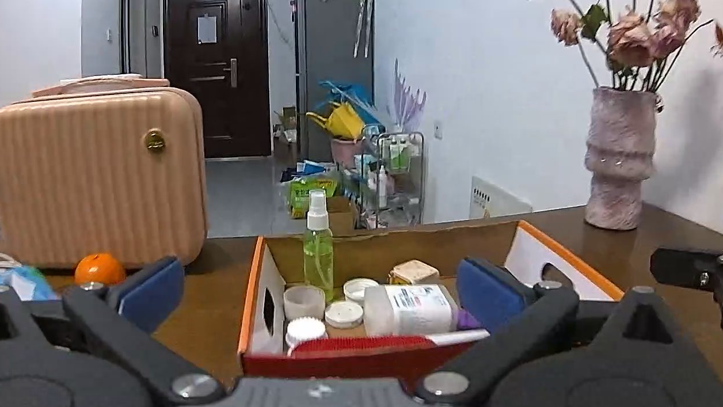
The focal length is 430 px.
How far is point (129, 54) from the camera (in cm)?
361.6
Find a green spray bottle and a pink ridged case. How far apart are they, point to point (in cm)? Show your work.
Green spray bottle: at (319, 251), depth ≈ 45.1 cm
Pink ridged case: at (94, 173), depth ≈ 47.9 cm
Gap across the image ≈ 28.9 cm
Depth gap = 47.9 - 45.1 = 2.8 cm
Distance = sqrt(gap across the image^2 + depth gap^2) = sqrt(28.9^2 + 2.8^2) = 29.0 cm
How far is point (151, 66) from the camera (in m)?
4.208
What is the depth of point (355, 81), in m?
3.112
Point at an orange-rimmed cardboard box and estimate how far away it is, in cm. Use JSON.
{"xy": [566, 271], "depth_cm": 38.9}
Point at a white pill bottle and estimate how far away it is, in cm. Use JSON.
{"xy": [408, 308], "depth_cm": 36.7}
